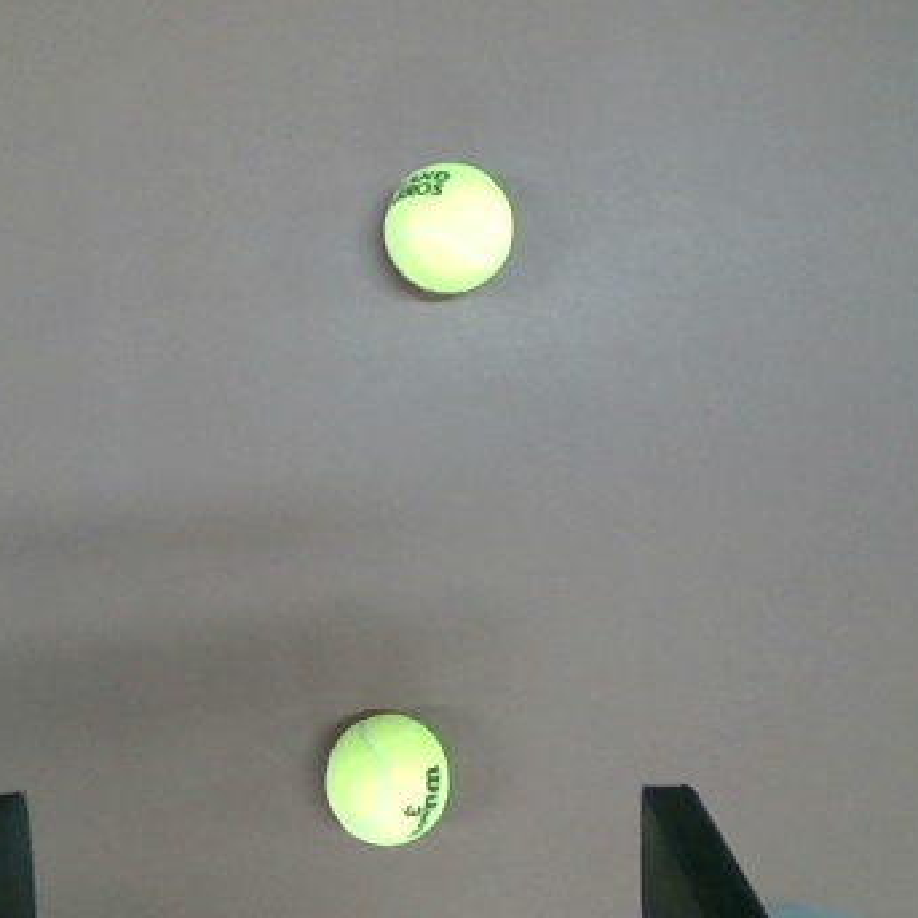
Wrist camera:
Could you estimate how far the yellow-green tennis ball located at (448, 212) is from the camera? 518 millimetres
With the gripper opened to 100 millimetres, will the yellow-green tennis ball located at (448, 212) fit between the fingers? yes
